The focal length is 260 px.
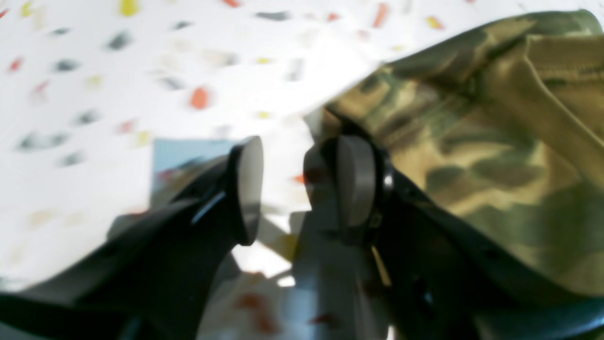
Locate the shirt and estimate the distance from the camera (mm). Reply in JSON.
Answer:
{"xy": [472, 155], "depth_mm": 126}

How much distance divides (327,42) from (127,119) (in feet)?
0.344

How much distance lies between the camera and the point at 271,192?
119mm

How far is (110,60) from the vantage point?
4.56 inches

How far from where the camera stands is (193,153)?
11.7 cm

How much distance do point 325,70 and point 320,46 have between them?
0.53 inches

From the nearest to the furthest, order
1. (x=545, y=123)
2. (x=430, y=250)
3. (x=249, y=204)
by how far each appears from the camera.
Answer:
(x=430, y=250)
(x=249, y=204)
(x=545, y=123)

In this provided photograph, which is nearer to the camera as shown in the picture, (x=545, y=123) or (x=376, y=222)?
(x=376, y=222)

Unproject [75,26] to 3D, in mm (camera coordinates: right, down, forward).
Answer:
(-106, -67, 114)

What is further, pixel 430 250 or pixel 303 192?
pixel 303 192

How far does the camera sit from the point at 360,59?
0.140 metres

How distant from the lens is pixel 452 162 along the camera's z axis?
0.407ft

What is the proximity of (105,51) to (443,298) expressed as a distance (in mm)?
162

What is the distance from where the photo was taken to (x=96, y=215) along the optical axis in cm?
10.5

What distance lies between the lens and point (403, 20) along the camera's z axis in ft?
0.478

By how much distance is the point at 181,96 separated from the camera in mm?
120

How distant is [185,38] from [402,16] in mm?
118

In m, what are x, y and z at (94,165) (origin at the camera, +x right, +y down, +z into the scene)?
(-0.091, -0.003, 0.108)
